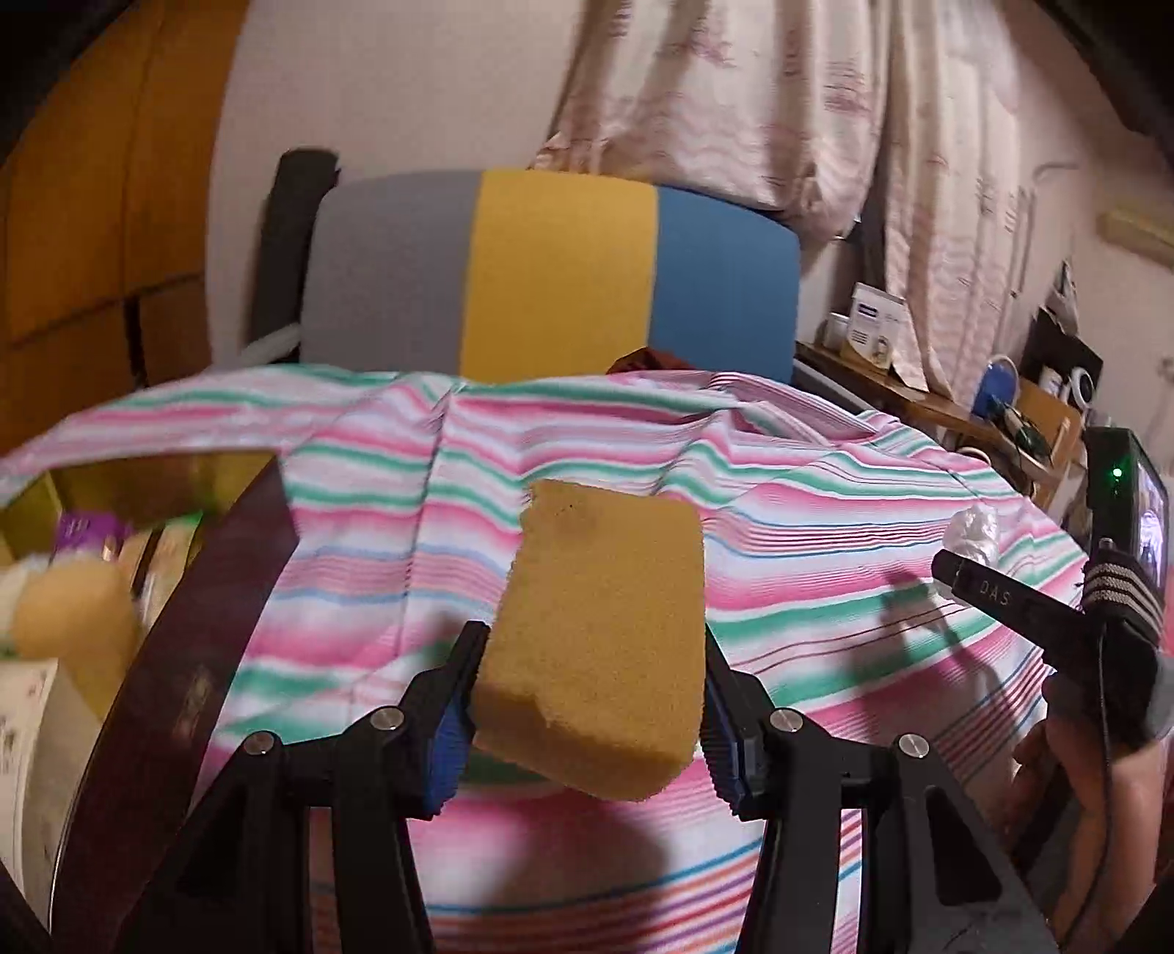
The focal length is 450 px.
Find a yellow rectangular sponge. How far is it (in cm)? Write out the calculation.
Pixel: (593, 645)
Edges: (491, 626), (705, 659)
Size in pixels = √((705 − 491)² + (659 − 626)²) = 217 px
Physical size ≈ 4.6 cm
Distance from the camera = focal length × physical size ÷ size in pixels = 450 × 4.6 ÷ 217 = 9.5 cm
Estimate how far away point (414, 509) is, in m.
0.244
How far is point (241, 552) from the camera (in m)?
0.152
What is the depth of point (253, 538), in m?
0.163
